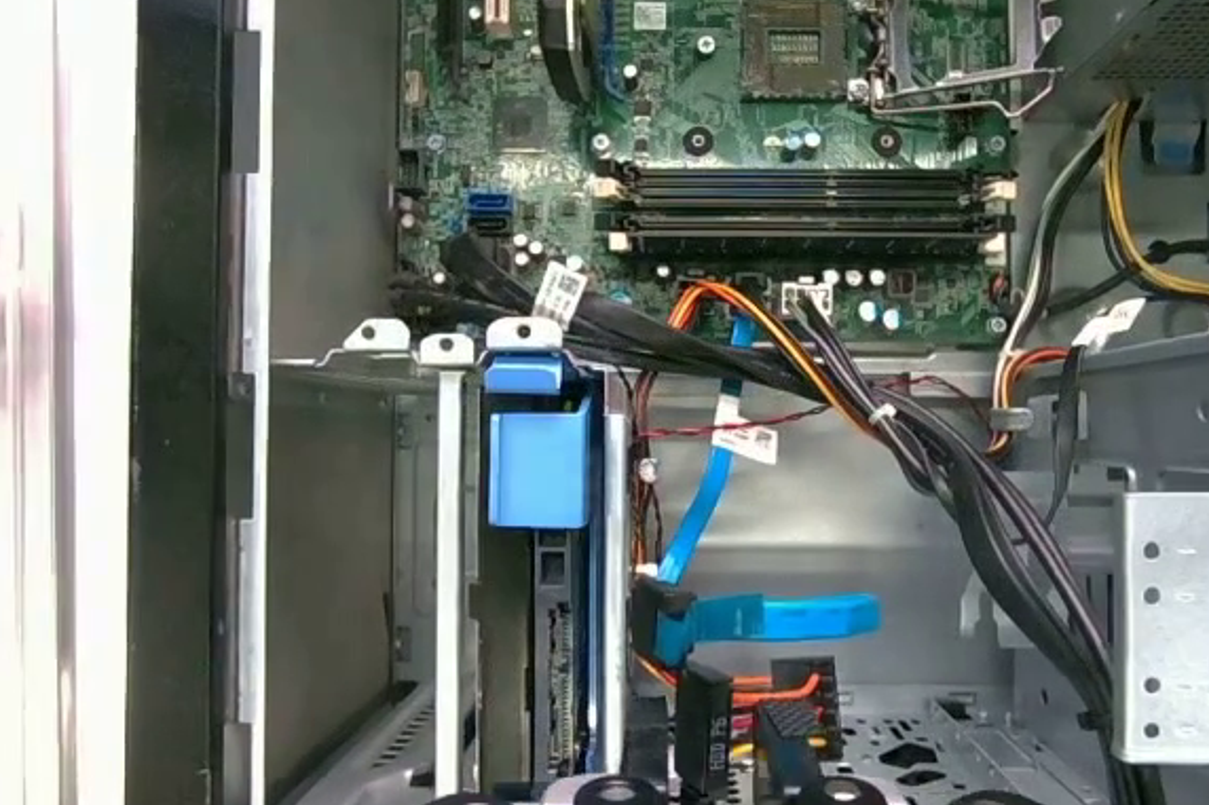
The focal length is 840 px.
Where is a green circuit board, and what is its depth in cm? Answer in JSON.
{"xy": [838, 87], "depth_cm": 33.4}
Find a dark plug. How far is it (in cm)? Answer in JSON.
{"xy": [709, 715], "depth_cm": 16.8}
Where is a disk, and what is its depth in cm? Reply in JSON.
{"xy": [561, 679], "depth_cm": 19.8}
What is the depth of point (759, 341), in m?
0.298
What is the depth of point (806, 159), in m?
0.335
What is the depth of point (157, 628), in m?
0.177
